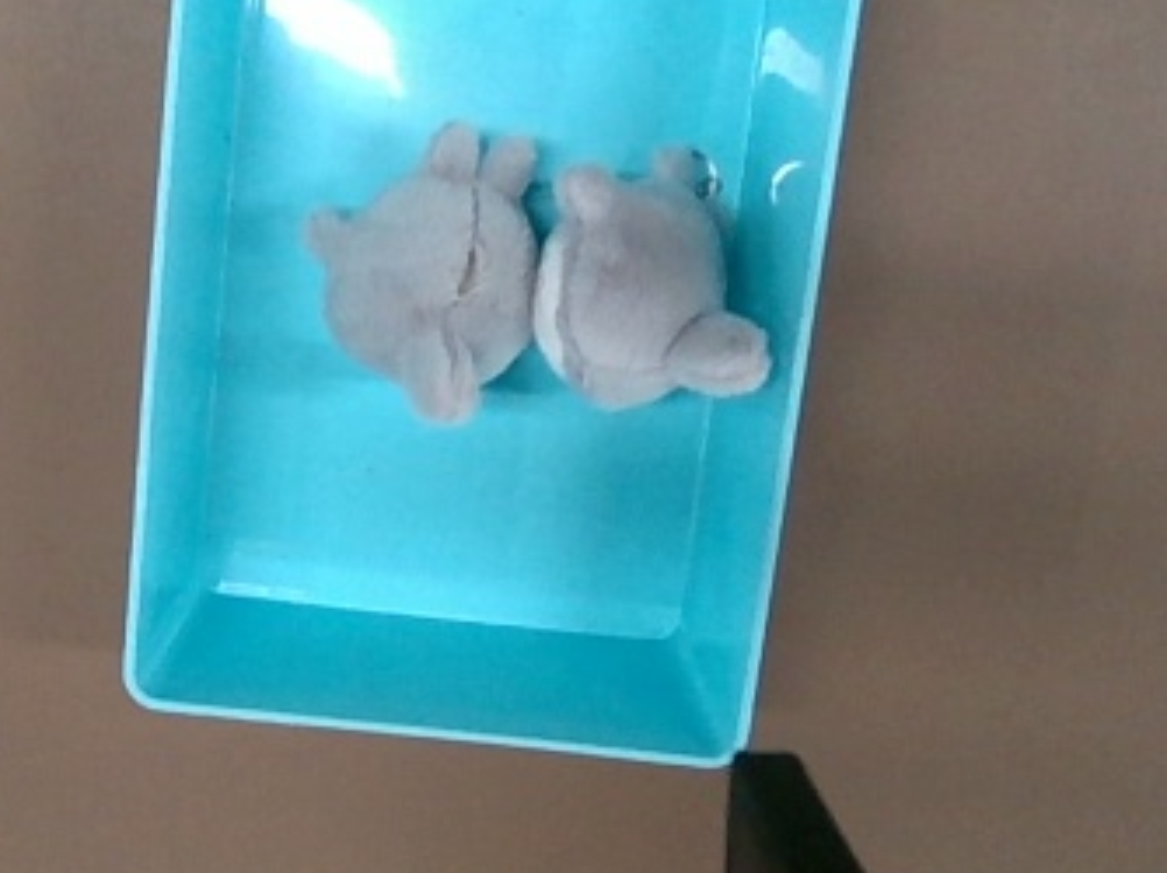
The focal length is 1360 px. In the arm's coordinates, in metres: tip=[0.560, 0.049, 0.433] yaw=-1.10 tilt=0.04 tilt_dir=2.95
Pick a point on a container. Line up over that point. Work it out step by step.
Container: pixel (190, 270)
Going straight down, the gripper lands at: (410, 367)
Error right in the image ≈ -0.088 m
Error up in the image ≈ 0.037 m
Image right, in the arm's axes = (cos(yaw), sin(yaw)) = (cos(-1.10), sin(-1.10)) = (0.454, -0.891)
Image up, in the arm's axes = (-sin(yaw), cos(yaw)) = (0.891, 0.454)
Move = error right × image right + error up × image up = -0.088 × (0.454, -0.891) + 0.037 × (0.891, 0.454) = (-0.007, 0.095) m
Target = tip + move = (0.560, 0.049) + (-0.007, 0.095) = (0.553, 0.144) m
Length of the move = √((-0.007)² + 0.095²) = 0.095 m
Lined up to begin with (within 0.02 m)? 0.095 ≥ 0.02, so no
